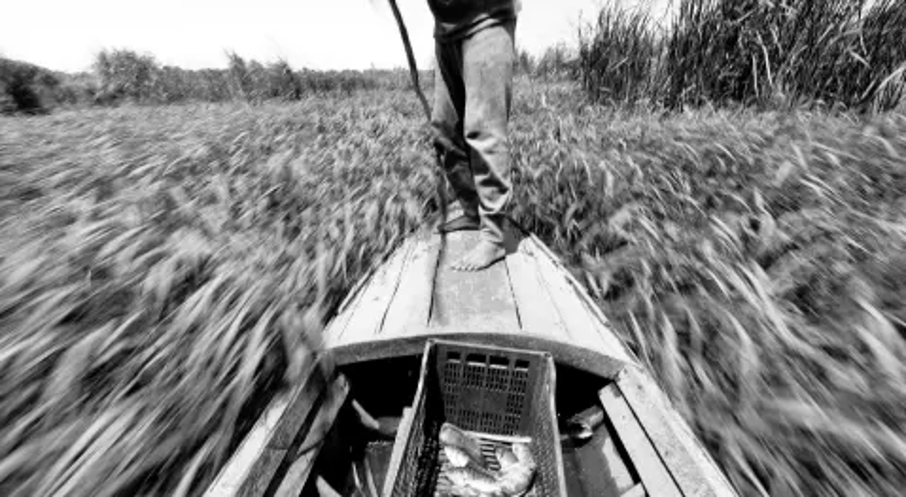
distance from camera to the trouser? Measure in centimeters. 172 cm
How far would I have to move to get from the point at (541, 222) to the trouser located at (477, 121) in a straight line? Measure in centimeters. 77 cm
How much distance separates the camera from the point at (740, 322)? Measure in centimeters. 128 cm
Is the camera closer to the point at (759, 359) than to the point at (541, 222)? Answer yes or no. Yes
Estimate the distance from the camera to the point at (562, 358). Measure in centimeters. 118 cm
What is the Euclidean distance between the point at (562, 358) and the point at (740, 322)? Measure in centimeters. 50 cm
